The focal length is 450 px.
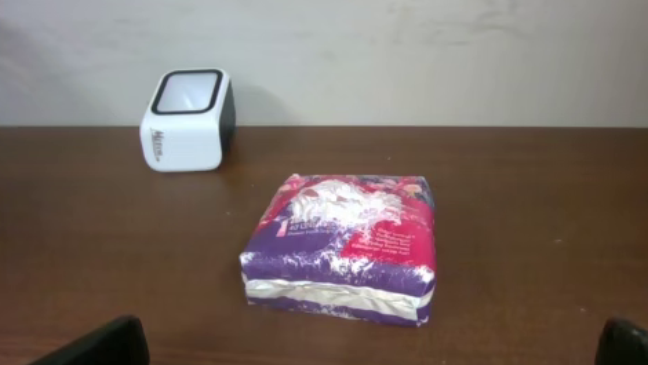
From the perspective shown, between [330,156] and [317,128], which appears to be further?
[317,128]

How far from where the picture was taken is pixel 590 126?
1.900 feet

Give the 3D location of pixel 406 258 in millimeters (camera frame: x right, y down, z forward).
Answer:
(55, 50, 292)

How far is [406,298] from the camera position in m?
0.293

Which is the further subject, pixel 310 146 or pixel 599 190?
pixel 310 146

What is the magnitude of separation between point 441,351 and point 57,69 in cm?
64.2

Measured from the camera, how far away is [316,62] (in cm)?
59.7

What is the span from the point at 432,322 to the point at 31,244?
0.370 m

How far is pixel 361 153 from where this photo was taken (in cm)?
55.4

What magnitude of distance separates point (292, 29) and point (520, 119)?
32.8cm

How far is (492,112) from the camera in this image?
0.592 m

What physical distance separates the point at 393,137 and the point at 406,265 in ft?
1.079

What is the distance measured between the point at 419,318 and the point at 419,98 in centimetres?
36.7

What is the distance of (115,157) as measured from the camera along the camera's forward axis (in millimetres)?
592

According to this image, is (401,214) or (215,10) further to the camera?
(215,10)

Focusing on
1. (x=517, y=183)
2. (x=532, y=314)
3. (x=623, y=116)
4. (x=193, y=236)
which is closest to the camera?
(x=532, y=314)

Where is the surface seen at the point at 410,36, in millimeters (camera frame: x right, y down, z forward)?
(111, -186, 560)

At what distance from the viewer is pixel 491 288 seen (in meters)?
0.336

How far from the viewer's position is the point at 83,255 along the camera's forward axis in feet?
1.364

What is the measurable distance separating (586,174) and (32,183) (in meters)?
0.629

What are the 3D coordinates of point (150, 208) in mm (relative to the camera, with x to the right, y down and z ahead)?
(-176, 27, 478)

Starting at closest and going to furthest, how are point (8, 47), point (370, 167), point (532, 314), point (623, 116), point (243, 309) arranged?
1. point (532, 314)
2. point (243, 309)
3. point (370, 167)
4. point (623, 116)
5. point (8, 47)

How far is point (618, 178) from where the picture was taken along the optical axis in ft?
1.513
